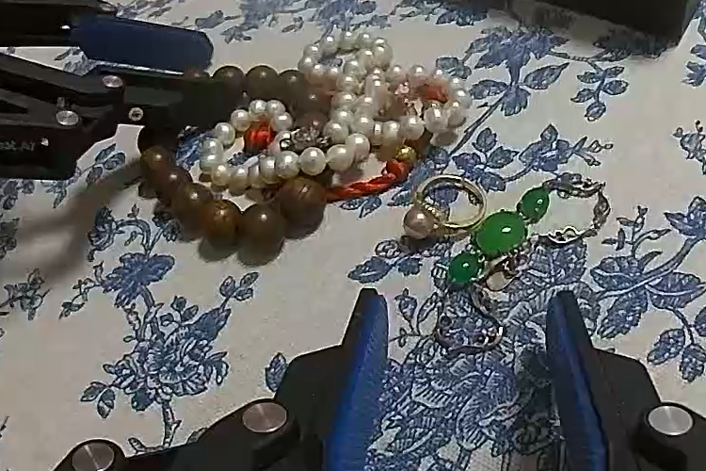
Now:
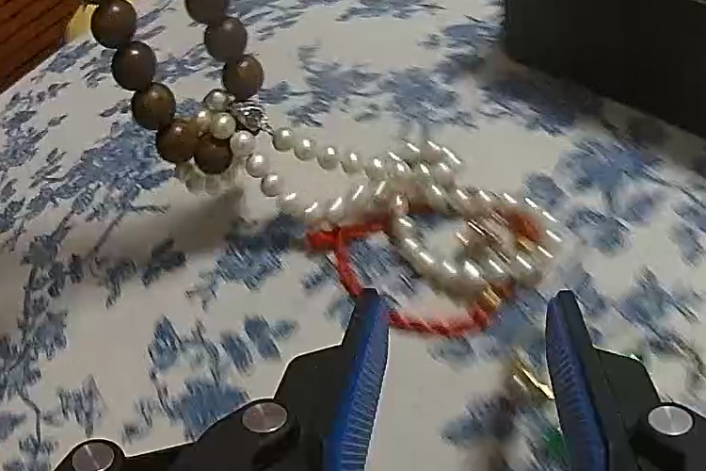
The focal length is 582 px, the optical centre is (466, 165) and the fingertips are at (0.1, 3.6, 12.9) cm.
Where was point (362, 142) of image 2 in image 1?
[286, 47]
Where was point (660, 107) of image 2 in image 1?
out of view
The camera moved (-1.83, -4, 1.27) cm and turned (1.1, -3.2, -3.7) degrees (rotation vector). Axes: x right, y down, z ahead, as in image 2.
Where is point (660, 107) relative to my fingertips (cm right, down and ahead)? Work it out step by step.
In image 1: out of view, so can't triangulate
Depth by eye: about 21.9 cm
Right of the camera: about 7.6 cm
Down from the camera: about -2.3 cm
From the fingertips = (right, down, depth) - fingertips = (7.6, -2.3, 21.9) - (0.1, 3.6, 12.9) = (7.5, -5.9, 9.0) cm
Between the fingers? no
